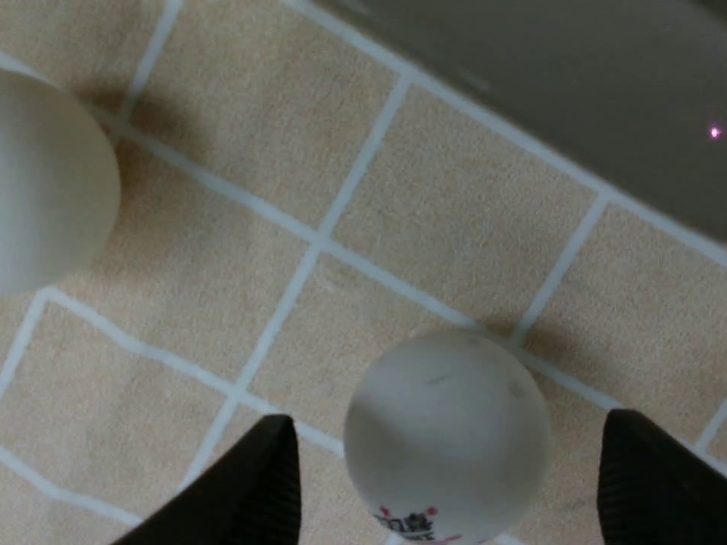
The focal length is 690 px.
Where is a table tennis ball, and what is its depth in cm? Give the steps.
Location: (20, 160)
Edges: (21, 75), (21, 291)
Span in the image = 291 - 75 = 216 px
Actual span ≈ 3.7 cm
Depth = focal length · actual span / span in the image = 690 · 3.7 / 216 = 11.8 cm
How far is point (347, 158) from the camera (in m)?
0.143
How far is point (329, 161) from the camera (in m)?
0.144
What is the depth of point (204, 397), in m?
0.154
